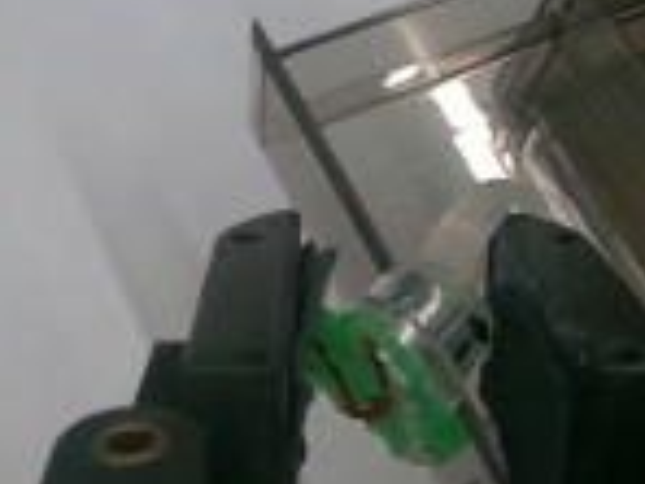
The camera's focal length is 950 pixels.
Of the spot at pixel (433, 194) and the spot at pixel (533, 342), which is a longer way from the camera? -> spot at pixel (433, 194)
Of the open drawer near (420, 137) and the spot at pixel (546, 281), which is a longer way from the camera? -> open drawer near (420, 137)
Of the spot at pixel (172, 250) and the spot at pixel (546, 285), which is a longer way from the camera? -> spot at pixel (172, 250)
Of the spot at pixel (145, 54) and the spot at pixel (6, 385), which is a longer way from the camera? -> spot at pixel (145, 54)
